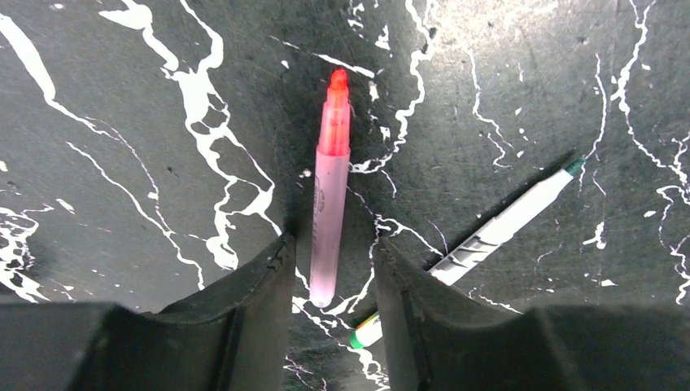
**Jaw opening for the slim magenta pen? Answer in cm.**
1.1

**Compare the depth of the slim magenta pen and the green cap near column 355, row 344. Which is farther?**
green cap

